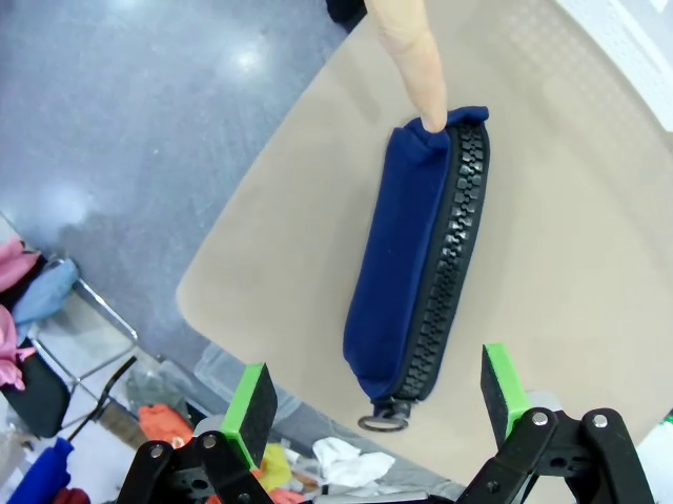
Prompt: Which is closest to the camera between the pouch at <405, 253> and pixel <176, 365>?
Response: the pouch at <405, 253>

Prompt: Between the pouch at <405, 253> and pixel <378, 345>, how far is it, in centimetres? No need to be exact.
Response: about 7 cm

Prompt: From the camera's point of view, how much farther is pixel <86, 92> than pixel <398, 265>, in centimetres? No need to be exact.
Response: about 89 cm

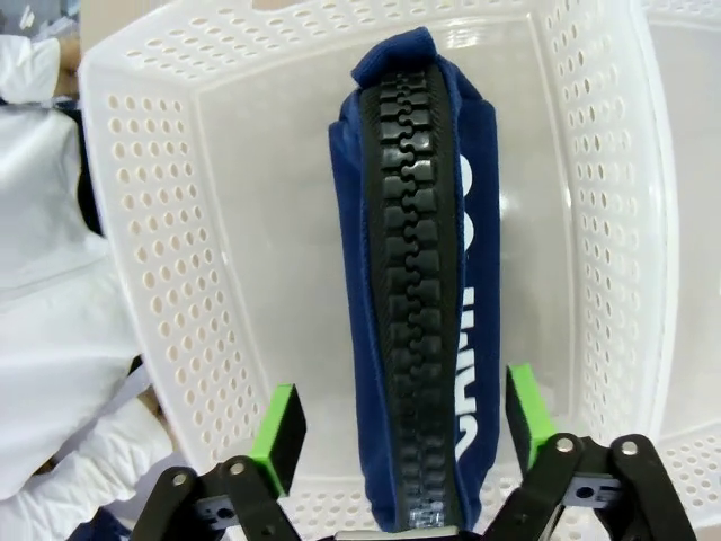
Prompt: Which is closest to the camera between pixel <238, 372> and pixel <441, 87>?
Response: pixel <441, 87>

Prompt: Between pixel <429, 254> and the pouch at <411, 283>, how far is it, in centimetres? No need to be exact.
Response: about 1 cm

